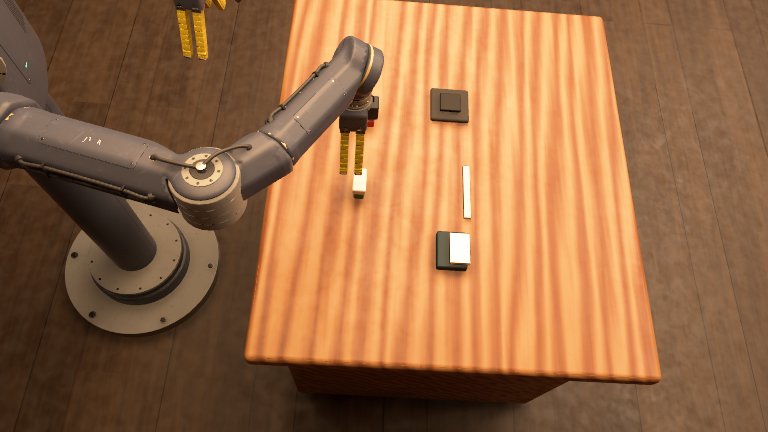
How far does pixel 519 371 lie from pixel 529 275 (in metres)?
0.22

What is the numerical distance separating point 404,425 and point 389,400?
9.6 cm

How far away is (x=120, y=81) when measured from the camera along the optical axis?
2.52 metres

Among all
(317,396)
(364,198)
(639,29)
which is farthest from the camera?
(639,29)

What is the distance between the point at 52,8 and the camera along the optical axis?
2.67 metres

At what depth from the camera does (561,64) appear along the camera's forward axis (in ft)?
5.32

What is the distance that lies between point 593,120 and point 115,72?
2.02 meters

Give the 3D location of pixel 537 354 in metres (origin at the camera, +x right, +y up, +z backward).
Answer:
(0.331, -0.298, -1.265)

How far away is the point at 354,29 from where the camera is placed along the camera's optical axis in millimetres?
1626

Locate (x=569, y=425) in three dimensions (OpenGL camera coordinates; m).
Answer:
(0.641, -0.724, -2.028)

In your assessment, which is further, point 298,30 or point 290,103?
point 298,30

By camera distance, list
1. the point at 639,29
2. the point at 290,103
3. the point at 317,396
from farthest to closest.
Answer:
the point at 639,29 → the point at 317,396 → the point at 290,103

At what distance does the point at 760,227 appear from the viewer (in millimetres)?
2420

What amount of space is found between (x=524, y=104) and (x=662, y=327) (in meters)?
1.18

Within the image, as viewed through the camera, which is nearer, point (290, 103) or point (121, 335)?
point (290, 103)

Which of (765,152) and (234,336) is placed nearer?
(234,336)

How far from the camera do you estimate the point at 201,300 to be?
209.0 centimetres

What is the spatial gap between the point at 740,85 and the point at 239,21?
7.718ft

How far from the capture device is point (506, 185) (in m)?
1.44

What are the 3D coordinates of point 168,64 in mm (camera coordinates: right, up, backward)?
(-947, 666, -2580)

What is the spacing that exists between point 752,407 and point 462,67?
5.343ft

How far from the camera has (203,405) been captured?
197.8 centimetres

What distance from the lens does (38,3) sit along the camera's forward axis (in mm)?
2680
